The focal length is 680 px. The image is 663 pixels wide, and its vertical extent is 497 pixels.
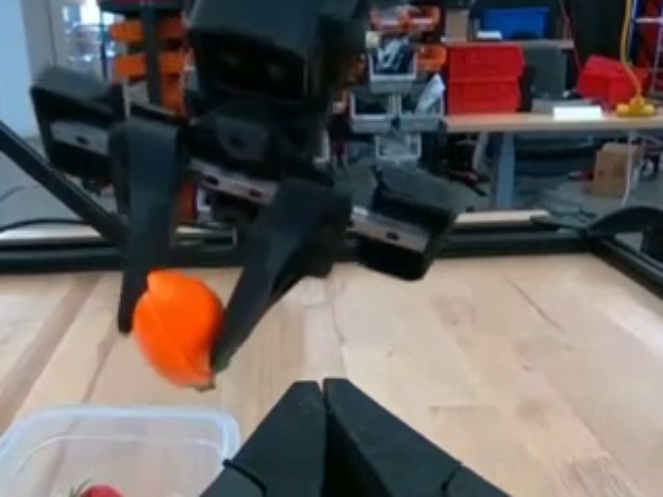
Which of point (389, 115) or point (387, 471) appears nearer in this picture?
point (387, 471)

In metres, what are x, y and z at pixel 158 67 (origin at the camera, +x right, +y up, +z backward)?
(-0.581, 0.603, -2.253)

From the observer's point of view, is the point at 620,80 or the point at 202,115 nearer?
the point at 202,115

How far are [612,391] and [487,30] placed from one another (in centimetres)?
337.8

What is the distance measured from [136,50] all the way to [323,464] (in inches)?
96.71

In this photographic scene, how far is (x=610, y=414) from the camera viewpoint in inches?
17.10

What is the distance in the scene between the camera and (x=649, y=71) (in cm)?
337.0

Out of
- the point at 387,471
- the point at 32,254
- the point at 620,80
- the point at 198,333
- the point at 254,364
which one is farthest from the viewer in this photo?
the point at 620,80

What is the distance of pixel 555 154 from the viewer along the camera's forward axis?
2.92 m

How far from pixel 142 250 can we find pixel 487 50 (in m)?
2.06

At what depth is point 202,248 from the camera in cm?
69.5

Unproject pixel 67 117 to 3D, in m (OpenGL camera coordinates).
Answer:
(-0.113, 0.056, -0.281)

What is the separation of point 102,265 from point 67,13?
4.41 metres

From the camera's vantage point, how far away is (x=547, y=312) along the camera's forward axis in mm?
582

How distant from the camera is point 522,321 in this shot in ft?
1.87

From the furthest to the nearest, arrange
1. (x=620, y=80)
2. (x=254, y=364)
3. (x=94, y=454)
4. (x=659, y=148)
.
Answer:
1. (x=659, y=148)
2. (x=620, y=80)
3. (x=254, y=364)
4. (x=94, y=454)

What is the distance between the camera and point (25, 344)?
1.724 feet

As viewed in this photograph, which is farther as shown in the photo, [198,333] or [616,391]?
[616,391]

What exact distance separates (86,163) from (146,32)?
2.08 meters

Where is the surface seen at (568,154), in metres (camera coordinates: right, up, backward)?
(0.987, 0.390, -3.023)

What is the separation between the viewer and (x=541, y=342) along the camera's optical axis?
1.741 feet

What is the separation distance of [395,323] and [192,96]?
12.86 inches

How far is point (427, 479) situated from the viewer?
0.07 metres
